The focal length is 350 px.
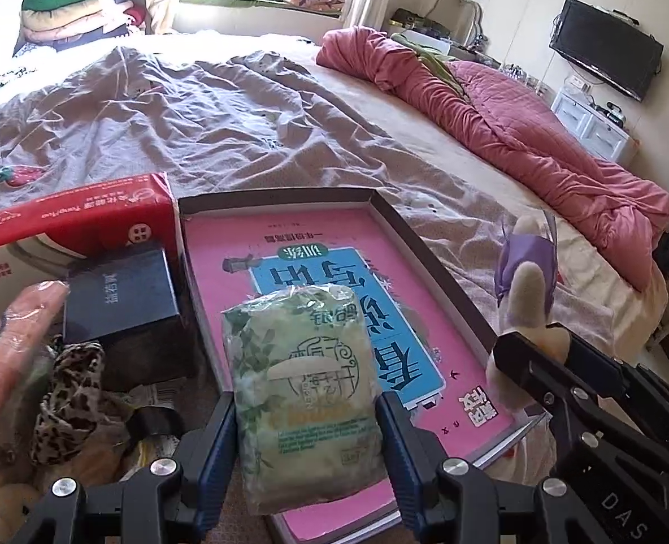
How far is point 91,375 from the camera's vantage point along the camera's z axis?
0.11 meters

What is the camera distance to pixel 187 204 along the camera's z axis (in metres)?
0.29

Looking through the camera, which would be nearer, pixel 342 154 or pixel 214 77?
pixel 342 154

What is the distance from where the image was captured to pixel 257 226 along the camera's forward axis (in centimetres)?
32.6

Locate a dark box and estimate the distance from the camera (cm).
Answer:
[120,294], 17.5 cm

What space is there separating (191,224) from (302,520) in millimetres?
256

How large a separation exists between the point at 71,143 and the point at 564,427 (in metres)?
0.61

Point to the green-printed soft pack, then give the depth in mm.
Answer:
(307,396), 101 mm

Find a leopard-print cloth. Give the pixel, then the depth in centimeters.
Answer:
(69,396), 10.9 centimeters

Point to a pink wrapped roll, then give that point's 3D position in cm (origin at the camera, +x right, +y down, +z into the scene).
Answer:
(13, 351), at (-14.5, 3.1, 10.4)

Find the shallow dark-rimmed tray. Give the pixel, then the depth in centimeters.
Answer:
(434, 260), 32.8 centimeters

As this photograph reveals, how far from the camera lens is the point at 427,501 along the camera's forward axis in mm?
64

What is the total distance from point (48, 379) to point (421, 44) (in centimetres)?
305.0

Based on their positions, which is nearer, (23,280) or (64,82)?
(23,280)

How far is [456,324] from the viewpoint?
305 millimetres

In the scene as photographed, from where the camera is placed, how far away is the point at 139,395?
0.591 ft

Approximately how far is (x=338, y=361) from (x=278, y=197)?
26.3 centimetres

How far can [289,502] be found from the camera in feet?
0.28

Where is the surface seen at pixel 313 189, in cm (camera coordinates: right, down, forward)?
(-2.1, -8.7, 36.0)

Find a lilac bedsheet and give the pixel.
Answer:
(213, 125)

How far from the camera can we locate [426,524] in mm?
59

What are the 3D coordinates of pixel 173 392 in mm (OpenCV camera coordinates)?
(-100, 74, 191)

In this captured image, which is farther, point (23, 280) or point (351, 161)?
point (351, 161)
